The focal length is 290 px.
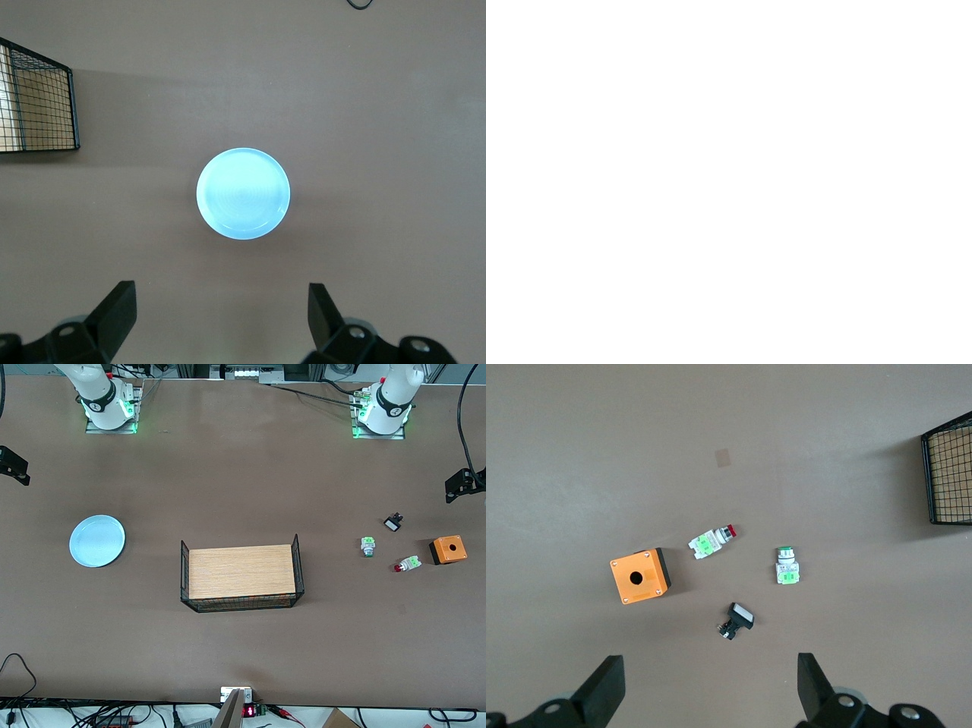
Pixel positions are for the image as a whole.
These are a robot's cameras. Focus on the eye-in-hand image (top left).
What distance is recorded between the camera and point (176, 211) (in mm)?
606

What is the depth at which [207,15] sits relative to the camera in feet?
1.800

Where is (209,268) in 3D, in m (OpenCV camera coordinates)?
(-0.074, 0.181, 0.624)

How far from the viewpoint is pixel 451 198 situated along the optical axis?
1.979 ft

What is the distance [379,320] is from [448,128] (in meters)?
0.435

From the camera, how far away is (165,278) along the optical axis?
62.7cm

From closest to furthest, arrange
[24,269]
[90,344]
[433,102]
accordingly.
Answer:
[90,344]
[433,102]
[24,269]

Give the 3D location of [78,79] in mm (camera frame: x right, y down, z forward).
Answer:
(-323, -202, 565)

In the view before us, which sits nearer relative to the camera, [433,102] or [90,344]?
[90,344]

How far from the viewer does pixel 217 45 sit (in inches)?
21.93

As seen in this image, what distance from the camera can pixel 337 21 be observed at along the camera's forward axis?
551mm

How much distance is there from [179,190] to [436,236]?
54.7 centimetres

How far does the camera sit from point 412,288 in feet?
2.075

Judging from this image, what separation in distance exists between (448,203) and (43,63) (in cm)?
83.2

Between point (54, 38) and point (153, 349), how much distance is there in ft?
2.220

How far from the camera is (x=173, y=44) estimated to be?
55.6 cm

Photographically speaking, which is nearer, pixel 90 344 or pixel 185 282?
pixel 90 344
